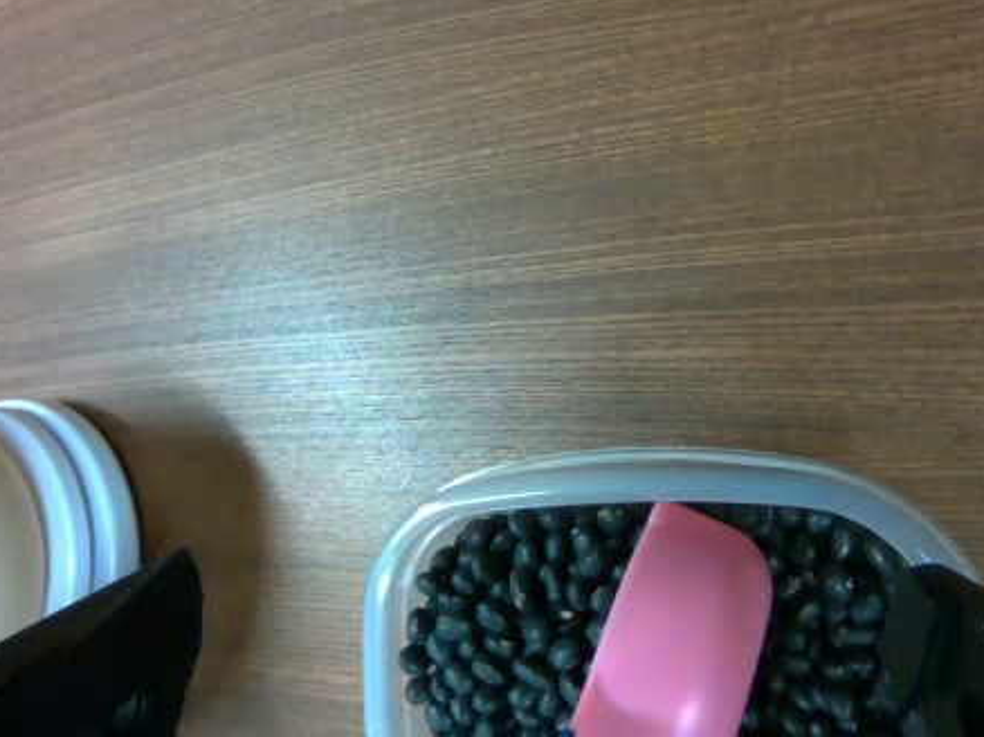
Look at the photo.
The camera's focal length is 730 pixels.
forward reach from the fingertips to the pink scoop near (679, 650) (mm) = 50
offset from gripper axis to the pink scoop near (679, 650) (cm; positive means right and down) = [2.8, 6.5]
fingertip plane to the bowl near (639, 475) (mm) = 81
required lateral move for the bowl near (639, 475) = right
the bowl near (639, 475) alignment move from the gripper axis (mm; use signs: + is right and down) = [21, 38]
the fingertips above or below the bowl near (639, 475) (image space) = below
